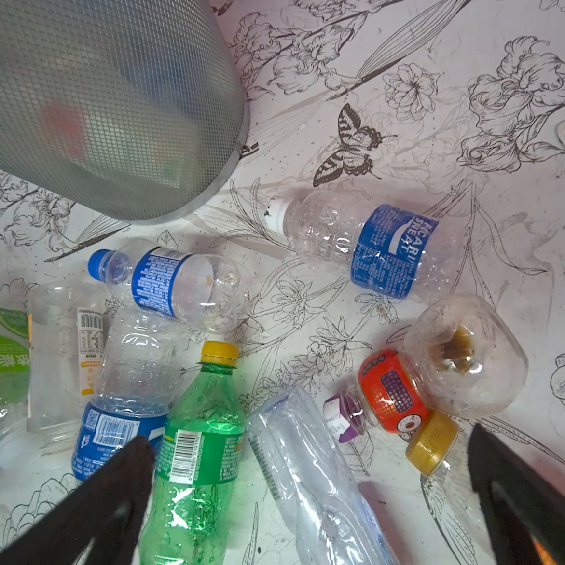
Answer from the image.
### how much do we translate the arm in the plane perpendicular to the gripper's axis to target the bin at (x=81, y=95)
[cm]
Roughly 14.3 cm left and 8.8 cm up.

### Quick sanity check: is the scattered bottles at (x=177, y=286) closer than 38 cm to the end effector tips? Reply YES or NO.
YES

### Is the gripper going to be short of the bin at (x=81, y=95) even after moving 10 cm in the direction it points? Reply YES or NO.
YES

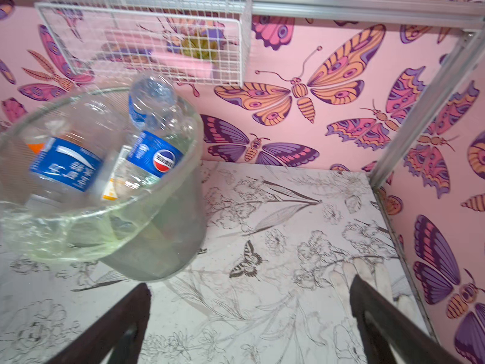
### Quick sanity check: is the bin at (x=159, y=249) closer than 20 cm to the end effector tips? Reply YES or NO.
NO

